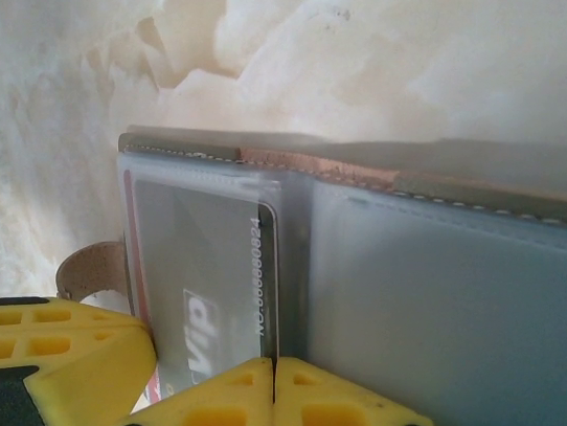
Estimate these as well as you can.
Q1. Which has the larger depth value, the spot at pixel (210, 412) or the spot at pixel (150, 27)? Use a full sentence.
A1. Between the spot at pixel (150, 27) and the spot at pixel (210, 412), the one that lies farther from the camera is the spot at pixel (150, 27).

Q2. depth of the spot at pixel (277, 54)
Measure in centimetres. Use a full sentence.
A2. Looking through the camera, the spot at pixel (277, 54) is about 8.9 cm away.

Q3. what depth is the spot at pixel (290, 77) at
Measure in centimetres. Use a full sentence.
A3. Along the camera's viewing axis, the spot at pixel (290, 77) is 8.8 cm out.

